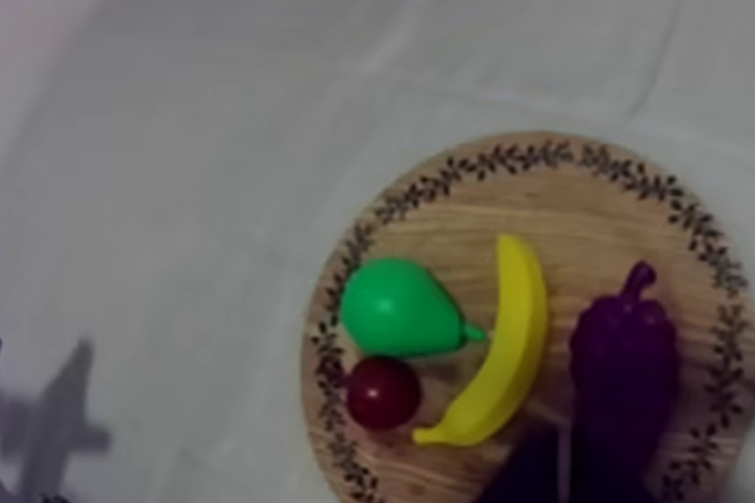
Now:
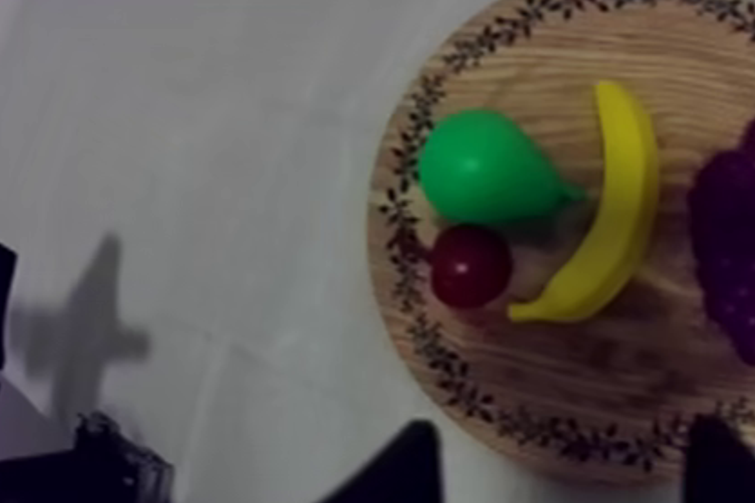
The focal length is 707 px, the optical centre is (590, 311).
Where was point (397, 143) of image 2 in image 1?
[331, 284]
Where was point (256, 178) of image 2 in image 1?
[213, 304]
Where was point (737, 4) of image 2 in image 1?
[628, 165]
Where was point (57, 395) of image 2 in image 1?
[24, 478]
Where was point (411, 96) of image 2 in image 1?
[345, 243]
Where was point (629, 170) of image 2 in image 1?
[518, 315]
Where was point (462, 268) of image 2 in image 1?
[373, 393]
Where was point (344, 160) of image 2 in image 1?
[287, 295]
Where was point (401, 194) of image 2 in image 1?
[330, 328]
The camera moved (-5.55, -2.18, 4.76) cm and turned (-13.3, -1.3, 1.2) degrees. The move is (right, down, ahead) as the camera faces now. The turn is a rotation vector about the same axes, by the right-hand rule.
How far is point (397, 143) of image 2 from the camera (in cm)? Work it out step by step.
In image 1: (331, 284)
Lens distortion: too large to triangulate
Depth ≈ 41.6 cm
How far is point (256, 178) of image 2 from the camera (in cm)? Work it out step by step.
In image 1: (213, 304)
Lens distortion: too large to triangulate
Depth ≈ 43.7 cm
